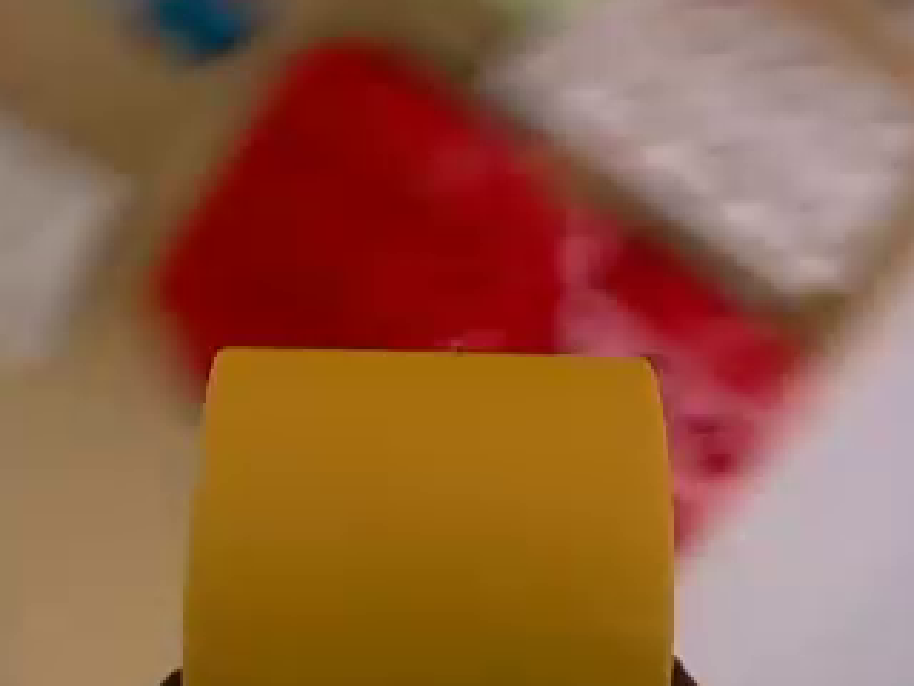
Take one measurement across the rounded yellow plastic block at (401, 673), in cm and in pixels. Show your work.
Real size ≈ 3.3 cm
Edge pixels: (181, 673), (672, 673)
Size in the image = 672 − 181 = 491 px
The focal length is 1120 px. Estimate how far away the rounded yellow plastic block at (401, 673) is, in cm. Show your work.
Distance = focal length × real size / size in the image = 1120 × 3.3 / 491 = 7.5 cm
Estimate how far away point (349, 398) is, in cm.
8.4
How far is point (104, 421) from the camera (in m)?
0.196
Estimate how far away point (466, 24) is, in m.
0.174
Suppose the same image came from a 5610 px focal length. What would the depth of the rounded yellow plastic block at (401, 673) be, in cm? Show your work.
Distance = focal length × real size / size in the image = 5610 × 3.3 / 491 = 37.7 cm
